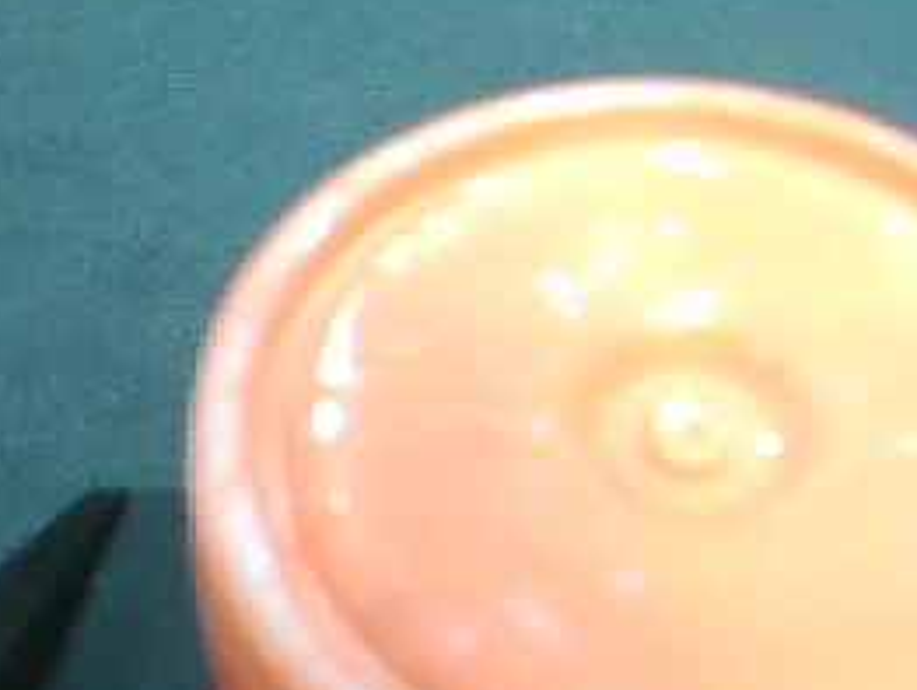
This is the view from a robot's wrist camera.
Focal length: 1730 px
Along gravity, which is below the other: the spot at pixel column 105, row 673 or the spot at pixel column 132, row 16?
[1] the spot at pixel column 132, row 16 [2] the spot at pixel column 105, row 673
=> [1]
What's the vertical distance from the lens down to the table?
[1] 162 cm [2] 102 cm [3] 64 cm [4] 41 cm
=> [4]
